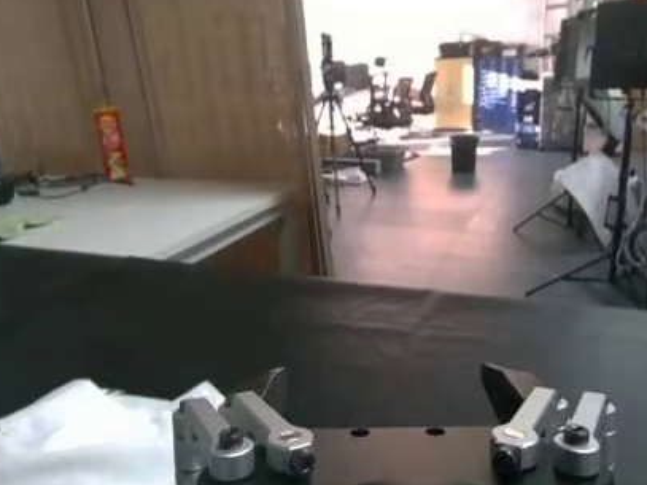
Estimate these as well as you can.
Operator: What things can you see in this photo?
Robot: There is a robot gripper, a dark surface with white crumpled material on it, a white table with a red package, a wooden panel, tripods or stands, chairs and a dark bin.
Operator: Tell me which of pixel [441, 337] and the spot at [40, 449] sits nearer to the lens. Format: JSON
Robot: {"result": "spot at [40, 449]"}
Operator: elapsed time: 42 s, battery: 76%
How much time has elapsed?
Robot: The elapsed time is 42 s.
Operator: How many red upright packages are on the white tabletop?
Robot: One
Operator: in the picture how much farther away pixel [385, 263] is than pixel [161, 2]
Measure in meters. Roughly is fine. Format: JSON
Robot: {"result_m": 1.5}
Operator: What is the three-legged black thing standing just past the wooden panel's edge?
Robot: A tripod
